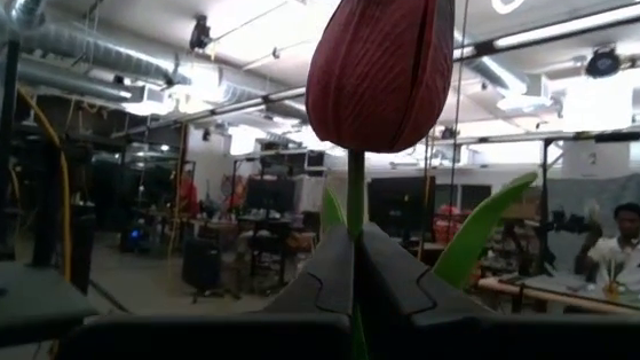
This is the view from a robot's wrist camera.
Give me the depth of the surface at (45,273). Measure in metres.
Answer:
1.00
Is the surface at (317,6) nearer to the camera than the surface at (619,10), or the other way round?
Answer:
surface at (619,10)
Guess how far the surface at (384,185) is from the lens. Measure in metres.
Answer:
3.11
